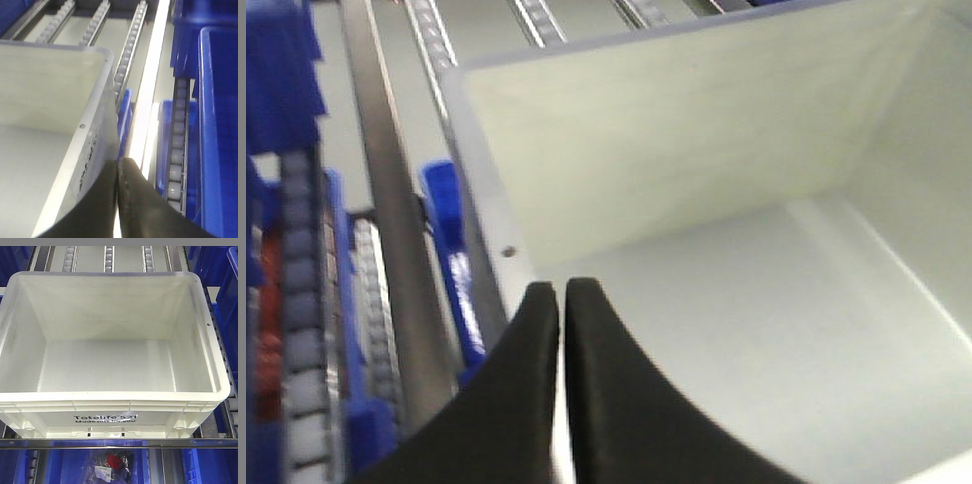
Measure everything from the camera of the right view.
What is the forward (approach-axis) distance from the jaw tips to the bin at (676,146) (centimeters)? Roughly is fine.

34 centimeters

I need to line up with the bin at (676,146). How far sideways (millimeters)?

Right by 93 millimeters

